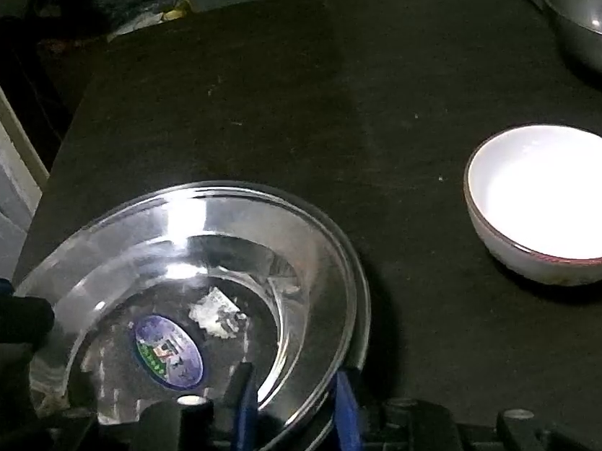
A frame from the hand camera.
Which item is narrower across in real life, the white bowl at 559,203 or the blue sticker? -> the blue sticker
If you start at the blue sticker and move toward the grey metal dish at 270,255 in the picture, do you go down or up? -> up
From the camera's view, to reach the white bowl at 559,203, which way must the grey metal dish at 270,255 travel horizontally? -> right
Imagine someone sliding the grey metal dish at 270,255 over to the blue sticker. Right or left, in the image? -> left
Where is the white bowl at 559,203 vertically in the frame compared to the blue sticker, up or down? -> up
